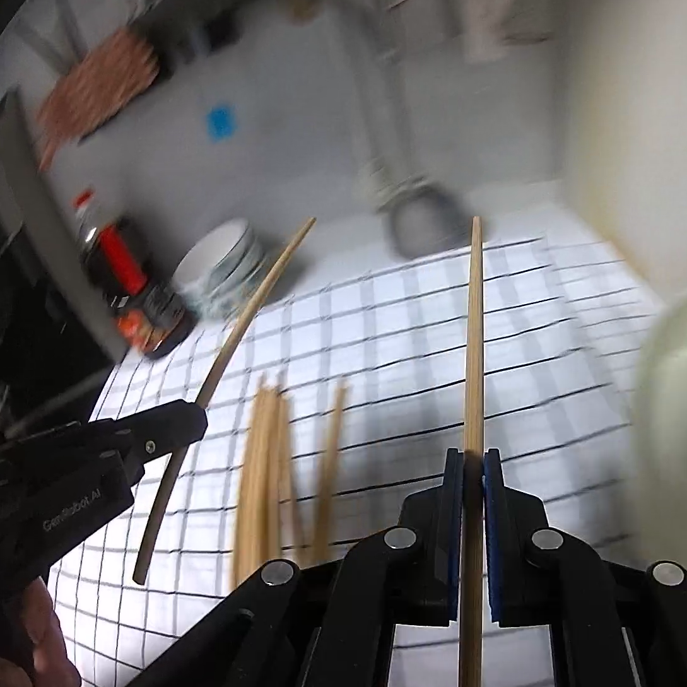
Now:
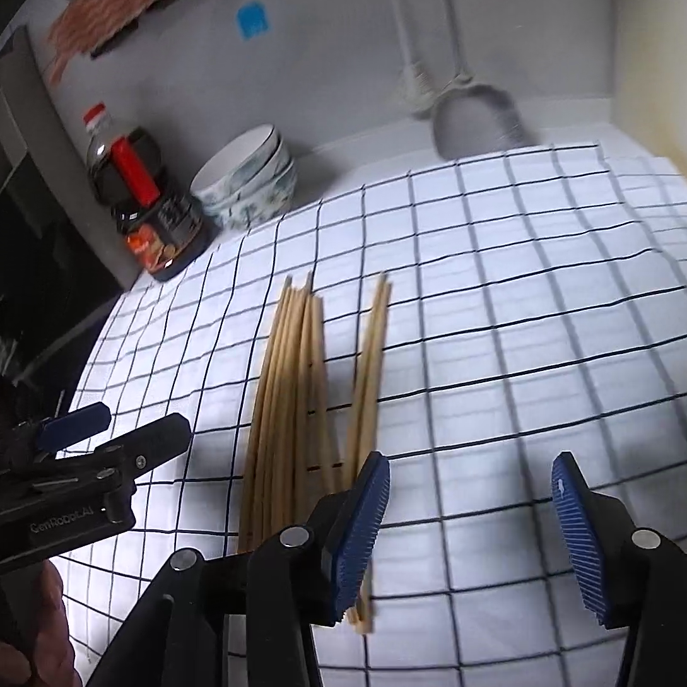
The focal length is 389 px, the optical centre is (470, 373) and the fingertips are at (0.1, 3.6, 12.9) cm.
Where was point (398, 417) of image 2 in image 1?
[353, 509]
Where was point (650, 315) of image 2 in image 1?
[572, 414]
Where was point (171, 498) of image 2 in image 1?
[170, 565]
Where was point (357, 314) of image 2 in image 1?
[320, 415]
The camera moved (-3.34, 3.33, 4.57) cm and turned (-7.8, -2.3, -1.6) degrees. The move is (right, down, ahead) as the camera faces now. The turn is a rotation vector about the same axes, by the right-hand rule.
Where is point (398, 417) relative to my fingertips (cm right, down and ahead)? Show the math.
In image 1: (353, 509)
Lens distortion: too large to triangulate
Depth by eye ≈ 22.7 cm
Right of the camera = (x - centre x) × depth / focal length = (398 - 470) × 22.7 / 389 = -4.2 cm
Down from the camera = (y - centre y) × depth / focal length = (417 - 373) × 22.7 / 389 = 2.6 cm
Offset = (right, down, depth) - fingertips = (-4.2, 2.6, 22.7) - (0.1, 3.6, 12.9) = (-4.3, -1.0, 9.8) cm
Would the fingertips close on that exact spot? no
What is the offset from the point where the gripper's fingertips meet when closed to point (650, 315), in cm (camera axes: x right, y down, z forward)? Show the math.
In image 1: (572, 414)
Lens distortion: too large to triangulate
Depth by eye ≈ 23.6 cm
Right of the camera ≈ 12.0 cm
Down from the camera ≈ -3.8 cm
Offset = (right, down, depth) - fingertips = (12.0, -3.8, 23.6) - (0.1, 3.6, 12.9) = (11.9, -7.4, 10.7) cm
Would the fingertips close on that exact spot? no
